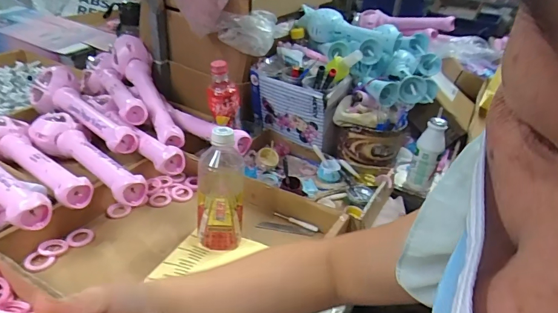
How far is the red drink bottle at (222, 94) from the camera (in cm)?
76.5
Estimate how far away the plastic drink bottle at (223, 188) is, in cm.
58.4
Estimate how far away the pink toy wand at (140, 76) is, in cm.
81.6
